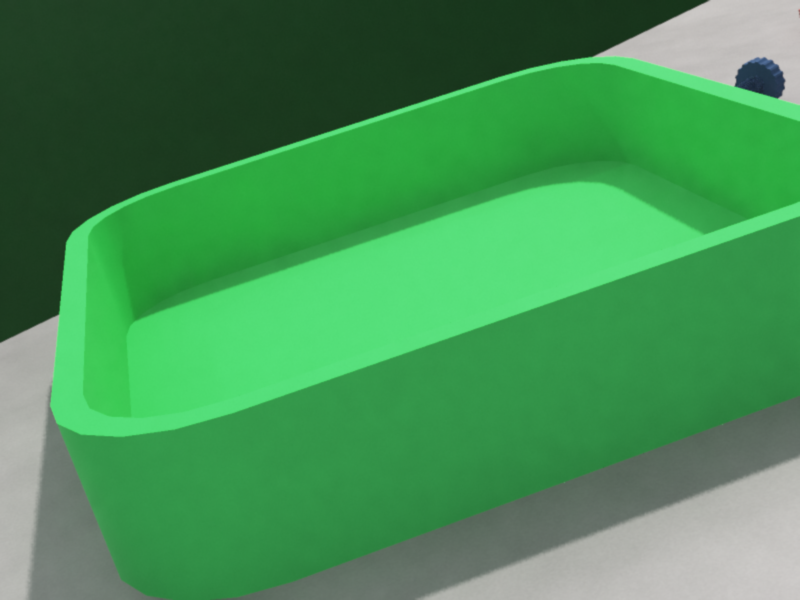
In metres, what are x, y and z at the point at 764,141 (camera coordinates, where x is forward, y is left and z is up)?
(0.358, -0.103, 0.045)

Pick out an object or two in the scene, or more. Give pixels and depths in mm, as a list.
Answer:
- tray (408,266): 431 mm

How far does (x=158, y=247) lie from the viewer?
466 millimetres

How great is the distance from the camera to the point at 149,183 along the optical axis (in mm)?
777

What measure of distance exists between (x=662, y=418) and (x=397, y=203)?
0.733ft

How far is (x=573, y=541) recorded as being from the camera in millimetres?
256

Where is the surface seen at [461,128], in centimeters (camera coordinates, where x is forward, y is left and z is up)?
(48.2, -2.3, 6.5)

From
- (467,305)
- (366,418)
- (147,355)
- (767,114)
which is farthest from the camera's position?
(147,355)

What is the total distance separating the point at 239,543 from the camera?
266mm

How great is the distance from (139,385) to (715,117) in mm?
196

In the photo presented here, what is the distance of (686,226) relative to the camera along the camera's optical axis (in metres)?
0.395

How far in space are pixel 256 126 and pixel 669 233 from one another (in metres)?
0.472

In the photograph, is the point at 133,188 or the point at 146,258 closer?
the point at 146,258

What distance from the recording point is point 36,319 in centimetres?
74.1

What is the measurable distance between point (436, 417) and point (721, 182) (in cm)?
17.1

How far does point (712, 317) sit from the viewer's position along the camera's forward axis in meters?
0.275

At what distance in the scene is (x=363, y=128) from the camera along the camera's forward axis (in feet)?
1.554

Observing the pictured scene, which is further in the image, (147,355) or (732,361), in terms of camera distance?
(147,355)
